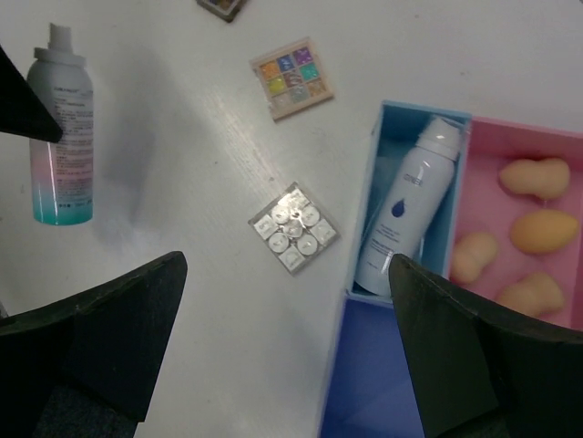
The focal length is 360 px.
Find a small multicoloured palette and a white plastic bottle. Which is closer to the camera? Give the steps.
Small multicoloured palette: pixel (290, 73), depth ≈ 38.5 cm
White plastic bottle: pixel (61, 166), depth ≈ 28.5 cm
Comparison: 28.5 < 38.5
Closer: white plastic bottle
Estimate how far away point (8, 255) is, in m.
0.392
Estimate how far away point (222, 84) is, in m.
0.394
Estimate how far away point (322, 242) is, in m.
0.363
